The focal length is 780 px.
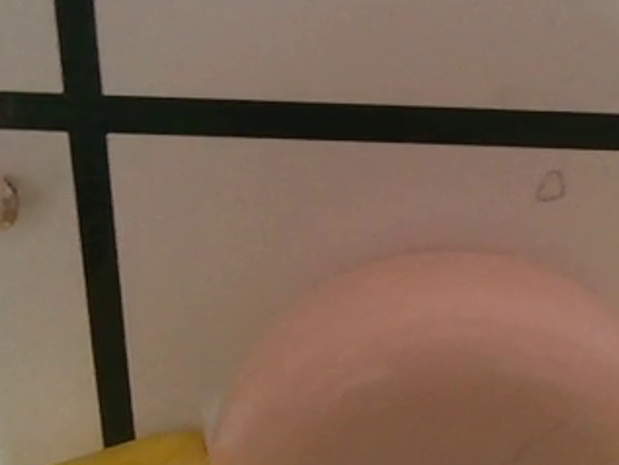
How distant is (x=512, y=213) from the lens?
80mm

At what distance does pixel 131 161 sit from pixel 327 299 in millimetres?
25

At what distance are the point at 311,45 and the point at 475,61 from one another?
0.02 metres

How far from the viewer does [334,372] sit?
0.227 ft

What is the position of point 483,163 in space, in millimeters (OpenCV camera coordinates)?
(18, -7, 79)

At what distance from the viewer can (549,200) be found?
79mm

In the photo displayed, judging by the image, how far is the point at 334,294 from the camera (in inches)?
3.05

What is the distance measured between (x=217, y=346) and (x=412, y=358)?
3.0 cm

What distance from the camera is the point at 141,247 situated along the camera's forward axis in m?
0.09

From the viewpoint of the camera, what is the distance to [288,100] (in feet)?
0.26

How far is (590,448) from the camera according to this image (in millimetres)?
67

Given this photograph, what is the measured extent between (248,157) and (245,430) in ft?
0.09

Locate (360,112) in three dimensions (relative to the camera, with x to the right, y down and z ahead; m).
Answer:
(0.005, -0.012, 0.078)

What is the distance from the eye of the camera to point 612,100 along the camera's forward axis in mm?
75

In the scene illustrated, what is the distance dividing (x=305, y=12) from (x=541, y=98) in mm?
25

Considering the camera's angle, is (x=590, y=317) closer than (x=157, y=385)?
Yes

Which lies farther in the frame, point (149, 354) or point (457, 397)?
point (149, 354)

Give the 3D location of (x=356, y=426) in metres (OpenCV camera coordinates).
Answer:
(0.004, 0.017, 0.069)

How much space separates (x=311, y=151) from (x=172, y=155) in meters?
0.01

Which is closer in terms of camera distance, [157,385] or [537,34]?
[537,34]

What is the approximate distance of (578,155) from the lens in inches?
3.04
